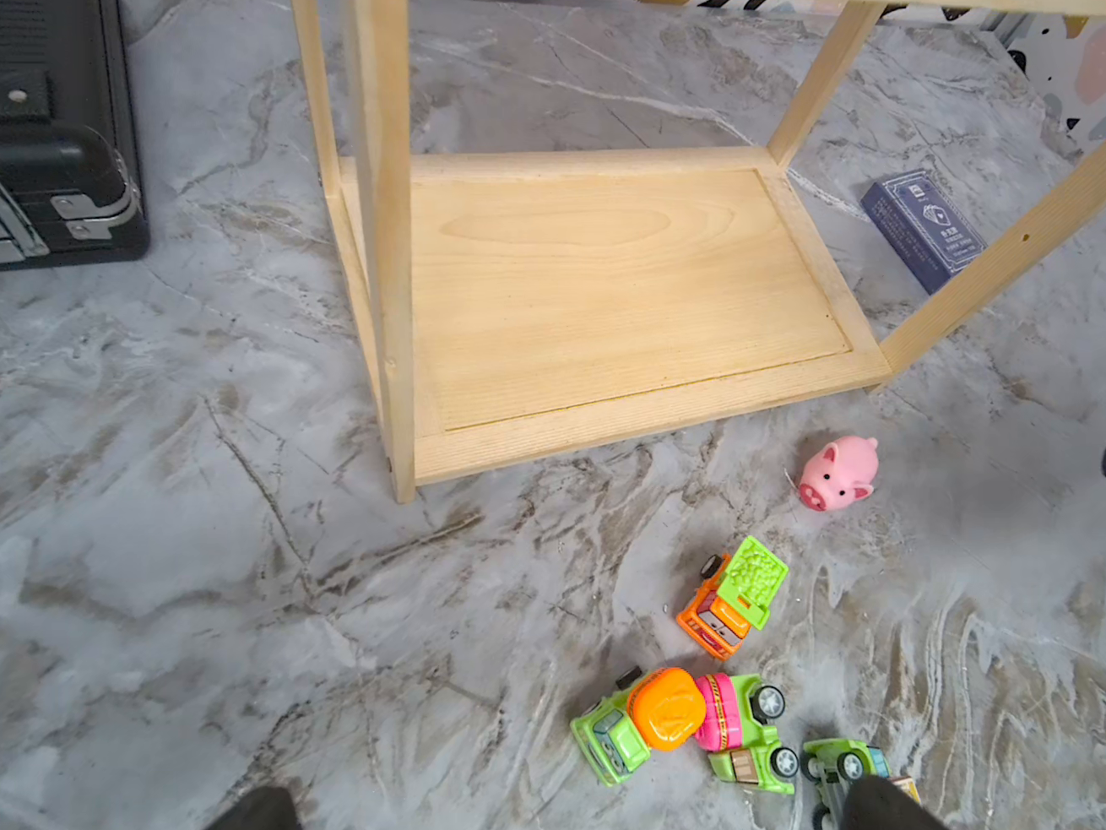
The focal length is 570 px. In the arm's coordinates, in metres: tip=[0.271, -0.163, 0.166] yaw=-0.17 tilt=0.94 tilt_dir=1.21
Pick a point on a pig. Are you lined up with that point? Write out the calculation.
Pig: at (840, 472)
Going straight down, the gripper lands at: (472, 791)
Error right in the image ≈ 0.183 m
Error up in the image ≈ 0.142 m
Image right, in the arm's axes = (cos(yaw), sin(yaw)) = (cos(-0.17), sin(-0.17)) = (0.986, -0.169)
Image up, in the arm's axes = (-sin(yaw), cos(yaw)) = (0.169, 0.986)
Move = error right × image right + error up × image up = 0.183 × (0.986, -0.169) + 0.142 × (0.169, 0.986) = (0.204, 0.109) m
Goal = tip + move = (0.271, -0.163) + (0.204, 0.109) = (0.475, -0.054) m
Distance to move = √(0.204² + 0.109²) = 0.231 m
Lined up (within 0.02 m)? 0.231 ≥ 0.02, so no
